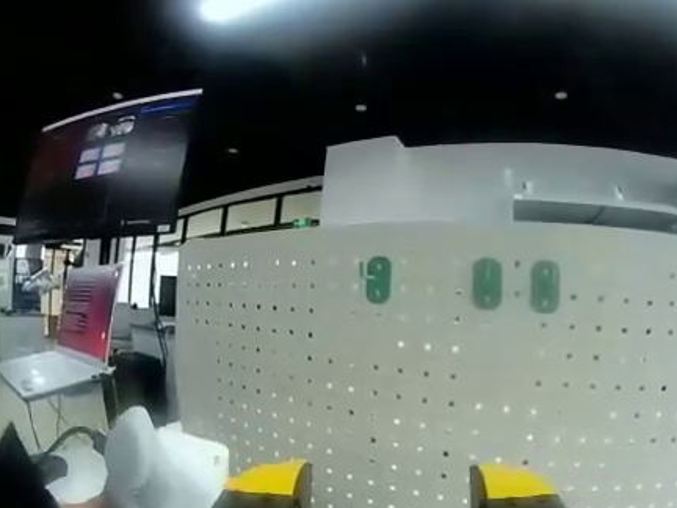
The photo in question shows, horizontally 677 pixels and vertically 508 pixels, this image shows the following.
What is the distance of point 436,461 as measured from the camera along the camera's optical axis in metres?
0.257

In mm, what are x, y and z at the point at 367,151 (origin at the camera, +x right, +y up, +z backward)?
(258, 1013, -3137)

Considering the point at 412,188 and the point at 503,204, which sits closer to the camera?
the point at 503,204

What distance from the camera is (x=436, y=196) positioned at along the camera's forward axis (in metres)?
2.826

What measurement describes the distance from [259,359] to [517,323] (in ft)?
0.949

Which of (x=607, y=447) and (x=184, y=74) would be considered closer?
(x=607, y=447)

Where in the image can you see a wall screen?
[116, 160]

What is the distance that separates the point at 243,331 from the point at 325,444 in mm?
169

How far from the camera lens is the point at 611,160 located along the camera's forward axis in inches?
82.13

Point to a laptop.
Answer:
[57, 372]

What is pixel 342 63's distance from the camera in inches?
90.93

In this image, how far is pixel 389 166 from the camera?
3.005 metres

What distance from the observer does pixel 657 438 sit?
154 mm

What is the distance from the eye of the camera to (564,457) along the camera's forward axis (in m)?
0.199

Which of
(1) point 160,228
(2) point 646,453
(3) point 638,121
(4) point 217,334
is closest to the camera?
(2) point 646,453

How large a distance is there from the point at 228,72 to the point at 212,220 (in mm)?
2711

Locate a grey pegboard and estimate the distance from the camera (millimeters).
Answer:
(445,380), 269 millimeters

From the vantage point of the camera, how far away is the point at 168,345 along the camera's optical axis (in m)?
2.256

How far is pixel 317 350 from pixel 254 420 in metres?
0.140

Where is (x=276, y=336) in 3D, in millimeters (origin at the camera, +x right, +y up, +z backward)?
(-72, -92, -367)
